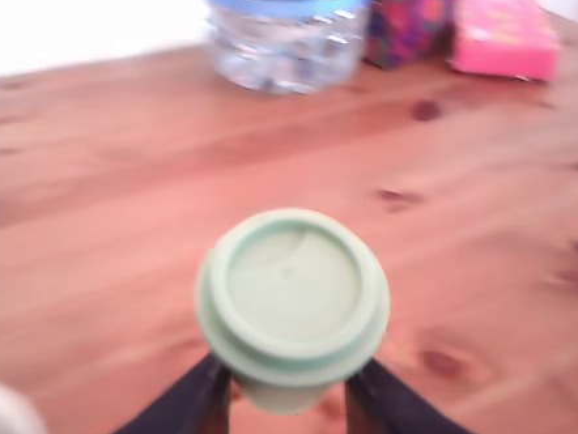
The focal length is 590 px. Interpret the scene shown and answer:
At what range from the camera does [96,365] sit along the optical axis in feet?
0.98

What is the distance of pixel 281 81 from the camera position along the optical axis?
1.759 feet

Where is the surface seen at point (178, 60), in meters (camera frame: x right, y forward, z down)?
(-0.112, 0.596, -0.158)

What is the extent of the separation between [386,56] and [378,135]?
12.1 centimetres

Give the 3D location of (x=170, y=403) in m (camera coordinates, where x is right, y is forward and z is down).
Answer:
(-0.020, 0.098, 0.031)

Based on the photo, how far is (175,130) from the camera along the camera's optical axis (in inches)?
19.25

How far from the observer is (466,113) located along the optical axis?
1.751 feet

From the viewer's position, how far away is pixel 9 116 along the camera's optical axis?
49.2cm

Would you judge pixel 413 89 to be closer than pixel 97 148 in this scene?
No

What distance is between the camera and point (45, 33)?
0.55 metres

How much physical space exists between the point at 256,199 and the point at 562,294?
0.666 feet

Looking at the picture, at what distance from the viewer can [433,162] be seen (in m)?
0.47

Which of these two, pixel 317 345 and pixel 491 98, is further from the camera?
pixel 491 98

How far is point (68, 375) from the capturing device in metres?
0.29

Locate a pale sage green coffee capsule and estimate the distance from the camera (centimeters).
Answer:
(293, 296), 10.7 centimeters

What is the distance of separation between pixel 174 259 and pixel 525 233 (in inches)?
9.15

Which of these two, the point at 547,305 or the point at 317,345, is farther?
the point at 547,305

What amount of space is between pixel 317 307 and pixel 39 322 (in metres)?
0.26
